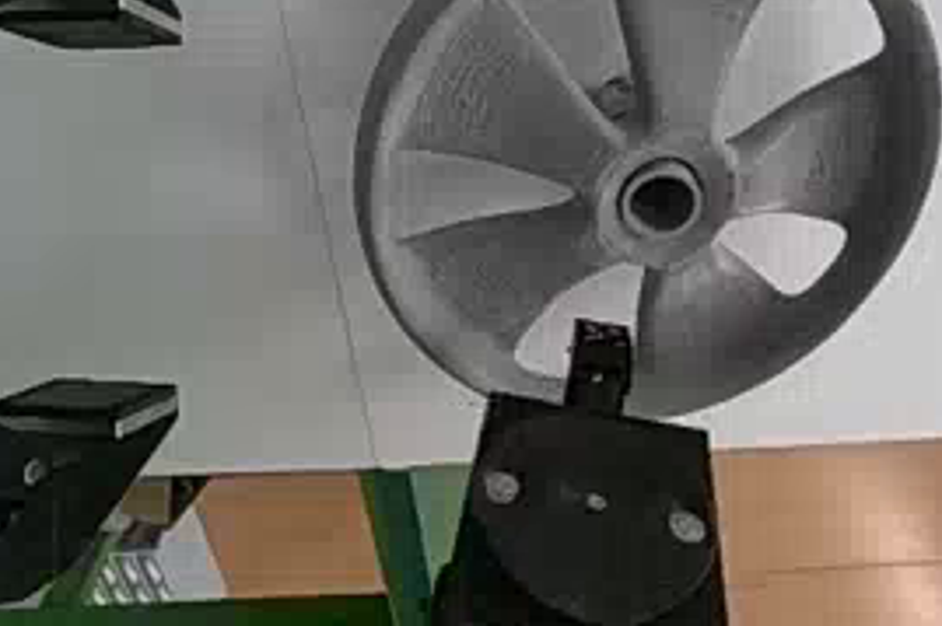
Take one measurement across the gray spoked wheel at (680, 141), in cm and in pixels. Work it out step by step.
True size ~ 27.8 cm
Endpoints: (368, 95), (930, 178)
Size in the image = sqrt((930 - 368)**2 + (178 - 95)**2) = 568 px
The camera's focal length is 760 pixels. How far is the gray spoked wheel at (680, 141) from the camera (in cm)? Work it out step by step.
Distance from the camera = focal length * true size / size in the image = 760 * 27.8 / 568 = 37.2 cm
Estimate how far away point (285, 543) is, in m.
1.163
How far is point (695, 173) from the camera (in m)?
0.350
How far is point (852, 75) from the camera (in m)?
0.377
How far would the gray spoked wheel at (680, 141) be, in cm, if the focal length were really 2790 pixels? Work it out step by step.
Distance from the camera = focal length * true size / size in the image = 2790 * 27.8 / 568 = 136.6 cm
